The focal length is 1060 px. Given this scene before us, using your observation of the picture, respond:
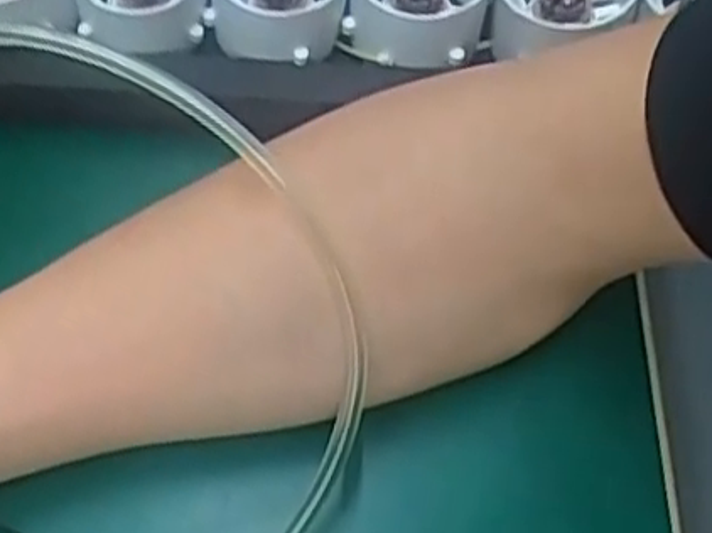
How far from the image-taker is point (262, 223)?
0.977 ft

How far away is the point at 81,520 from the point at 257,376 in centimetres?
7.3

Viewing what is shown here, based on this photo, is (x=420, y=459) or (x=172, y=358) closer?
(x=172, y=358)

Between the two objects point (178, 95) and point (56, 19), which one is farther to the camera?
point (56, 19)

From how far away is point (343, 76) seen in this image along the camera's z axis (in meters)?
0.39

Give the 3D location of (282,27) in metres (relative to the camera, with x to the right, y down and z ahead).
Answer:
(-0.026, -0.083, 0.370)

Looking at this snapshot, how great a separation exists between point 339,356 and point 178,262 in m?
0.05

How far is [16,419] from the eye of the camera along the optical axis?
29.0 centimetres

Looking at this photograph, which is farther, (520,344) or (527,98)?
(520,344)

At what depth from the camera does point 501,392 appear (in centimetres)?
34.5

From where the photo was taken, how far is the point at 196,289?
0.957 feet

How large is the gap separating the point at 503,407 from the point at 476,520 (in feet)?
0.12

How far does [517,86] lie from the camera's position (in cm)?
30.5

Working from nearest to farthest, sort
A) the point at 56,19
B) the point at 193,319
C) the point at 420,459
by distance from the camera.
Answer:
the point at 193,319 → the point at 420,459 → the point at 56,19

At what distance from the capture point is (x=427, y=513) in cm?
32.9

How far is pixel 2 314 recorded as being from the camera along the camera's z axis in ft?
0.97

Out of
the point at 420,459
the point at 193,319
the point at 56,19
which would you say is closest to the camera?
the point at 193,319

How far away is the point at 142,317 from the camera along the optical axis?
0.949 ft

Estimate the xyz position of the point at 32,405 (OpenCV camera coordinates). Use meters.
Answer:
(-0.091, 0.039, 0.289)

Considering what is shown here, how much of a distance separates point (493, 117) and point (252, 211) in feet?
0.23

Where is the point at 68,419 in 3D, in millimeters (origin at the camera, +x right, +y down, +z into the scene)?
(-82, 44, 294)

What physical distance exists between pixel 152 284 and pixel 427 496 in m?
0.11

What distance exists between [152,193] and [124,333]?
131mm
